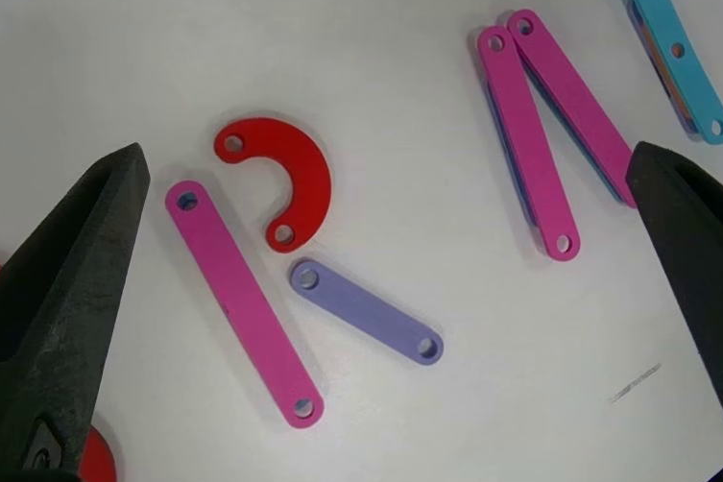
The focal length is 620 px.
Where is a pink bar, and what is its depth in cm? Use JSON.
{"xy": [190, 206], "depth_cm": 29.4}
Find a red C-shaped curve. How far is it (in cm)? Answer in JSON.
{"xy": [258, 137], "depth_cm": 30.2}
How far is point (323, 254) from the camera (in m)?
0.311
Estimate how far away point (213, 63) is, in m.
0.305
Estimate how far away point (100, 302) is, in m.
0.098
